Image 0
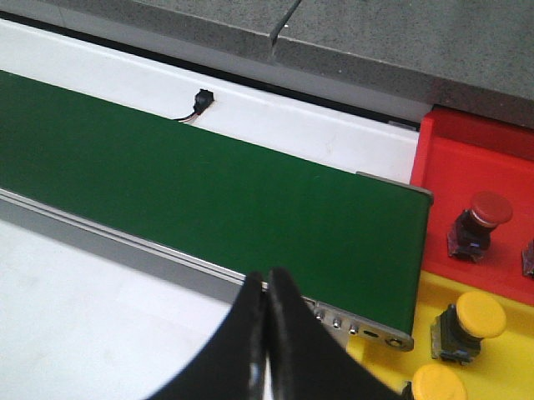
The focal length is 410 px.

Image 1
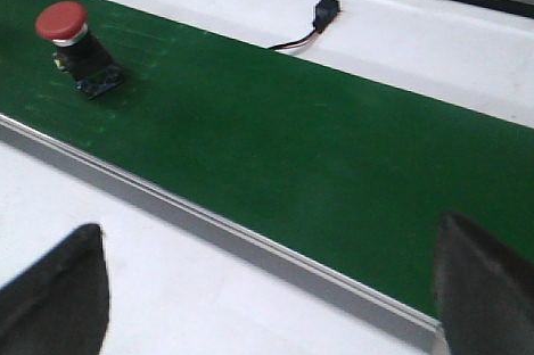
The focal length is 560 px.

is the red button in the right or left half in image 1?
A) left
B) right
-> A) left
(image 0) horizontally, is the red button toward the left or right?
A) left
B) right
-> B) right
